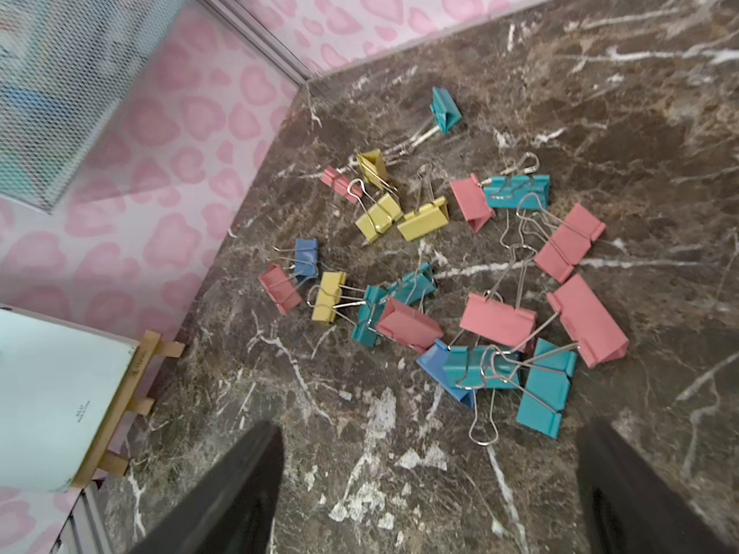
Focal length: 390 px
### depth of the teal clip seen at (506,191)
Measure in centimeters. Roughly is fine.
32 cm.

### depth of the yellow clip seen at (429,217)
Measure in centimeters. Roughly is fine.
38 cm.

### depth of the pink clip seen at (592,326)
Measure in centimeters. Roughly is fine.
25 cm.

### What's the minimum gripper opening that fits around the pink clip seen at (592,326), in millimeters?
28 mm.

